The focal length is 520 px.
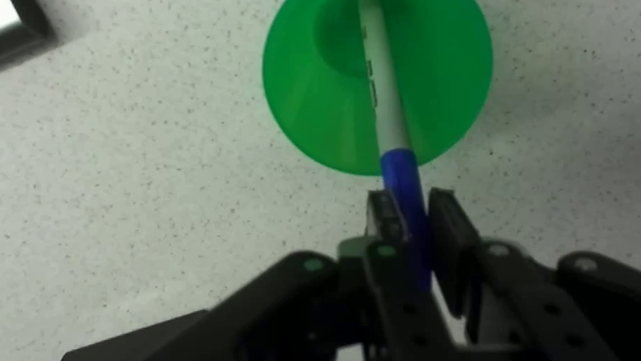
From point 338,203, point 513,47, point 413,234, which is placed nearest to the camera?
point 413,234

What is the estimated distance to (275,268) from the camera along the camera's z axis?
4.78 inches

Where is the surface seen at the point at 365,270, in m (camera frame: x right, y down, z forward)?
(0.011, 0.021, 0.123)

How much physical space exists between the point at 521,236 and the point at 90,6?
0.25 m

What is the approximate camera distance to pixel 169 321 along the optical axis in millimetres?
319

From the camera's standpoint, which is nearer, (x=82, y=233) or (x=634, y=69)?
(x=634, y=69)

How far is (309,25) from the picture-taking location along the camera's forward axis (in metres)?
0.20

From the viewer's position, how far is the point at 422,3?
0.20 metres

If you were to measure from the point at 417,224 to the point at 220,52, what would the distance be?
14.0 centimetres

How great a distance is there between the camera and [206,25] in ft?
0.81

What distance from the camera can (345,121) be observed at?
20.1 centimetres

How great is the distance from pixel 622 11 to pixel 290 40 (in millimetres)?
160

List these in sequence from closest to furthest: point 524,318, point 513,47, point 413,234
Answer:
1. point 524,318
2. point 413,234
3. point 513,47

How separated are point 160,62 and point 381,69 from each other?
0.402 ft

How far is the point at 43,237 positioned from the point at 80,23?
128 mm

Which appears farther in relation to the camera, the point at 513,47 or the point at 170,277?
the point at 170,277

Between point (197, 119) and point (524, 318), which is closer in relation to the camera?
point (524, 318)

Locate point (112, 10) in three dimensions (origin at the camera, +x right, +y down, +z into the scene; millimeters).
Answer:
(-100, -81, 244)

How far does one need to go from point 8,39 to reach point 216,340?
0.21 metres

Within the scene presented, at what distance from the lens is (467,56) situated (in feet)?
0.64

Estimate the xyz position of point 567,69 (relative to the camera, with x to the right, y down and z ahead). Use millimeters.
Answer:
(120, -54, 251)

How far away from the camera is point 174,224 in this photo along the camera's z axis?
29.3cm

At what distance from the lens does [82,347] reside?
1.086 feet
